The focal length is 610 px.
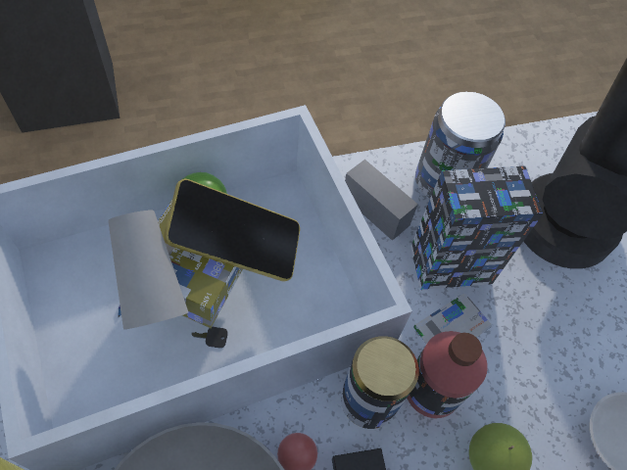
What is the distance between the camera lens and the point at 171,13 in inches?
92.63

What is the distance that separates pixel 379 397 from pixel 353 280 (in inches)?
7.87

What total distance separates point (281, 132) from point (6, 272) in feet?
1.179

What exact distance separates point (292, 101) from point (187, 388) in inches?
67.08

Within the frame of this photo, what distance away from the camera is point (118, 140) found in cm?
202.3

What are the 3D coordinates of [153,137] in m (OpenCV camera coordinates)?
(-0.538, -0.327, 2.038)

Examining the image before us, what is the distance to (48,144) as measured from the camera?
1997mm

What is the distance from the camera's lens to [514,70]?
2.313m

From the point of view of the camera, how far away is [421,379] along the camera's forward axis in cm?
63.8

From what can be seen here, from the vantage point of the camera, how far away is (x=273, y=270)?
0.676 meters

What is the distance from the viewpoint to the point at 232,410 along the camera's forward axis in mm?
681

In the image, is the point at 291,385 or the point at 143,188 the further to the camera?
the point at 143,188

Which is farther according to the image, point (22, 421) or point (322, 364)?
point (322, 364)

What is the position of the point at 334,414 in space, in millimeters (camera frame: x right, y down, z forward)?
(24, 204, 689)

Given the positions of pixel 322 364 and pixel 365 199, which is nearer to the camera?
pixel 322 364

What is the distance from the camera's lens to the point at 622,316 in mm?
775

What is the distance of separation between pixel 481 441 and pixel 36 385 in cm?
47.5
